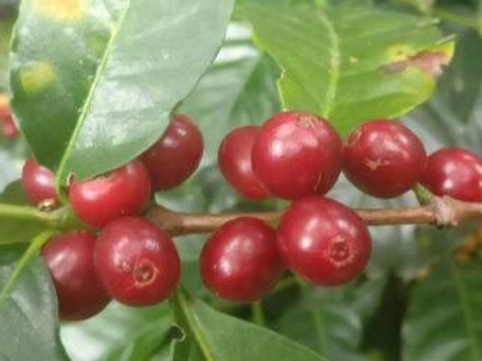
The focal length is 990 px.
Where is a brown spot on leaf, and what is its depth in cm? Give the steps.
Position in the image: (420, 62)
Edges: (380, 66), (451, 59)
Size in pixels = sqrt((451 - 380)^2 + (66 - 59)^2) = 71 px
True size: about 1.4 cm
Distance from the camera = focal length * true size / size in pixels = 990 * 1.4 / 71 = 19.5 cm
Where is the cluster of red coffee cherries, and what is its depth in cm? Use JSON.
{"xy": [282, 176], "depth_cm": 15.5}
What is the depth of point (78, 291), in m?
0.160
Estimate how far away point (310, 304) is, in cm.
28.3
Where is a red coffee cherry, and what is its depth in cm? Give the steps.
Position in the image: (324, 240)
Edges: (284, 215), (364, 266)
Size in pixels = sqrt((364 - 284)^2 + (266 - 215)^2) = 95 px
True size: about 1.5 cm
Distance from the camera = focal length * true size / size in pixels = 990 * 1.5 / 95 = 15.6 cm
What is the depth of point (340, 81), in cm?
19.0
